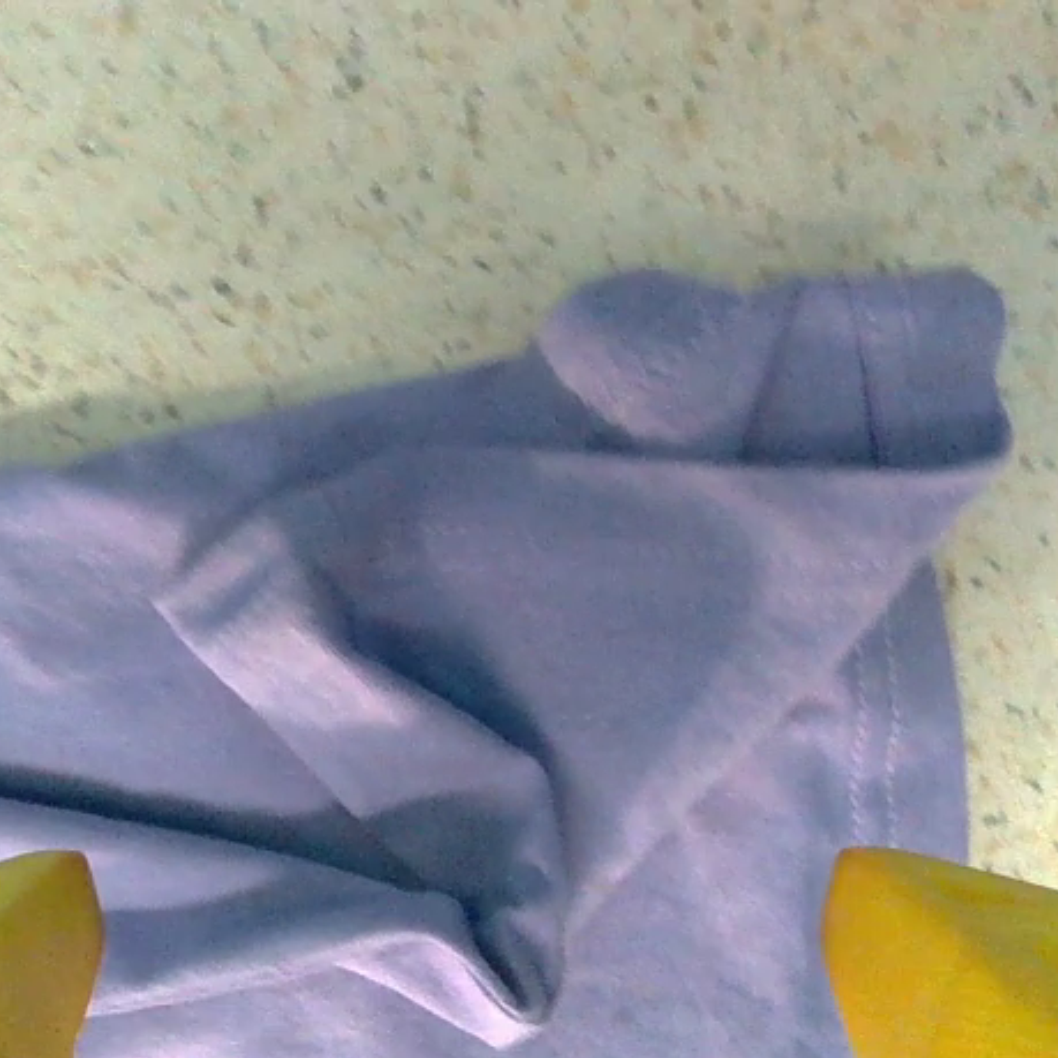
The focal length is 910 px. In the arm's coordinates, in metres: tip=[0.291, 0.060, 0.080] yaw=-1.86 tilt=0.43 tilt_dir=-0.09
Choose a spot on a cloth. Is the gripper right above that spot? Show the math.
Cloth: at (459, 713)
Where the gripper would land: (487, 759)
Gap right in the image ≈ -0.004 m
Gap up in the image ≈ 0.008 m
Image right, in the arm's axes = (cos(yaw), sin(yaw)) = (cos(-1.86), sin(-1.86)) = (-0.285, -0.958)
Image up, in the arm's axes = (-sin(yaw), cos(yaw)) = (0.958, -0.285)
Move = gap right * image right + gap up * image up = -0.004 * (-0.285, -0.958) + 0.008 * (0.958, -0.285) = (0.009, 0.002) m
New position = tip + move = (0.291, 0.060) + (0.009, 0.002) = (0.300, 0.062) m
Distance to move = sqrt(0.009^2 + 0.002^2) = 0.009 m
Lined up (within 0.02 m)? 0.009 < 0.02, so yes
